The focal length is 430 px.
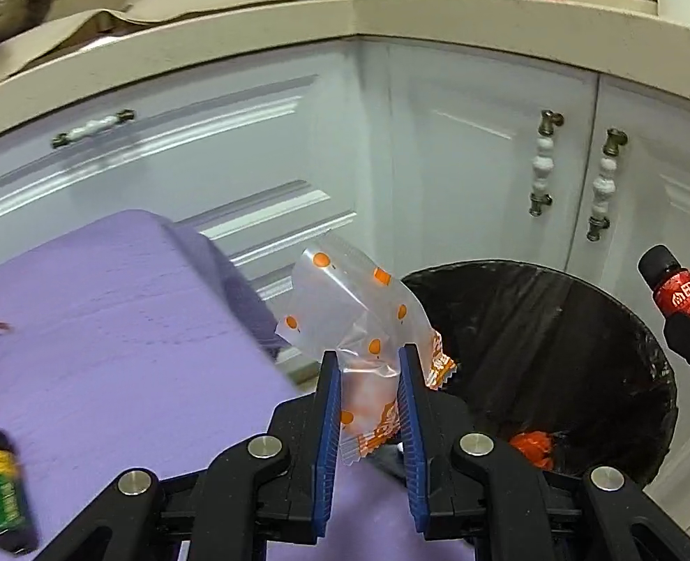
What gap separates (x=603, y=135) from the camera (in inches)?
13.49

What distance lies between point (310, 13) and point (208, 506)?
616 millimetres

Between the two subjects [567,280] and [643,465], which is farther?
[567,280]

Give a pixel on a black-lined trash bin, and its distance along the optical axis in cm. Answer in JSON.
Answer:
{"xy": [608, 342], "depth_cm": 33.5}

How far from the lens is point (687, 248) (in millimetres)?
304

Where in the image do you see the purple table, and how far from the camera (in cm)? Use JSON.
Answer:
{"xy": [119, 319], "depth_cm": 26.4}

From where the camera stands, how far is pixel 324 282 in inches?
4.90

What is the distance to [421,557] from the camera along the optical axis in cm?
14.0

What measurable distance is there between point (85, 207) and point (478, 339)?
20.78 inches

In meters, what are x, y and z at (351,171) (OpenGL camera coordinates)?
(0.011, 0.188, -0.729)

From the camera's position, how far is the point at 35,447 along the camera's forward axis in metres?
0.178

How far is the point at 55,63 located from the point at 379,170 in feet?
1.773

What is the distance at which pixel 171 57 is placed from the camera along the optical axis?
0.460m

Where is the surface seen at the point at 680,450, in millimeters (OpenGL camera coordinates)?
(397, -213, -367)

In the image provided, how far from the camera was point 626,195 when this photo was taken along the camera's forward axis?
1.141ft

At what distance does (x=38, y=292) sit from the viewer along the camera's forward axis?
29.6cm

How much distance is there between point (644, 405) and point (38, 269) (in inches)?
21.12

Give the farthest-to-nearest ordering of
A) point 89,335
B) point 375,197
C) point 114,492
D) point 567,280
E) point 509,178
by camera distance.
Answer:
point 375,197 > point 509,178 > point 567,280 > point 89,335 > point 114,492

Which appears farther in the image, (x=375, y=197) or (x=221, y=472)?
(x=375, y=197)

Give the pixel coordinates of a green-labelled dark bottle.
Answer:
[3, 493]
